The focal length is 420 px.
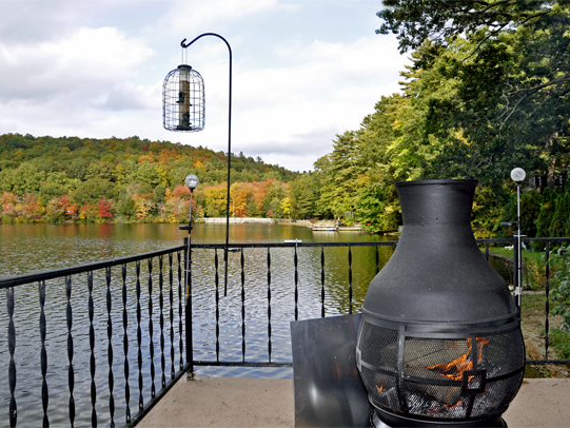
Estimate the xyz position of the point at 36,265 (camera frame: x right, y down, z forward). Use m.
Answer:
(-9.15, 1.88, 15.67)

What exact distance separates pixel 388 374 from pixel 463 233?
583mm

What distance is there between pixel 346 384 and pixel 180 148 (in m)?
46.2

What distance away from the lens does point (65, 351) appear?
690 cm

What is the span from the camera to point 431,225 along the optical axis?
5.18 feet

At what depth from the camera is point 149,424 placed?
78.2 inches

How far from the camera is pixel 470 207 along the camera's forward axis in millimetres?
1636

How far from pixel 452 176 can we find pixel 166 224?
35606mm

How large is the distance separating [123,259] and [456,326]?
141cm

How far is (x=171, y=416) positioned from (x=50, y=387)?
14.8 feet

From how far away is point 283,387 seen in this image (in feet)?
7.94

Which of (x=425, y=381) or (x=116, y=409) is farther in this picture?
(x=116, y=409)

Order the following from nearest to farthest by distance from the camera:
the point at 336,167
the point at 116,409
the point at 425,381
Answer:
the point at 425,381, the point at 116,409, the point at 336,167

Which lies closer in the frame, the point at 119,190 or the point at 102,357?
the point at 102,357

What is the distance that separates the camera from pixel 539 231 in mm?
11739

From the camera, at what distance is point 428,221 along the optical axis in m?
1.59

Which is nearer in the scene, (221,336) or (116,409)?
(116,409)

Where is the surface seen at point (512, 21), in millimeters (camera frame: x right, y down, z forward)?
(3834, -3238, 7138)

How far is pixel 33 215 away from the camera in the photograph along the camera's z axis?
3968cm

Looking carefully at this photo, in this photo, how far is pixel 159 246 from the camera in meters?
20.2

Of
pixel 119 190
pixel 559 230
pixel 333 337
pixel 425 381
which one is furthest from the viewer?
pixel 119 190

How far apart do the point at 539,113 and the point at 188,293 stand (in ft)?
27.0

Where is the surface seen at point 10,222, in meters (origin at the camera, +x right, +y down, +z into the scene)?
(-25.66, 0.84, 39.72)
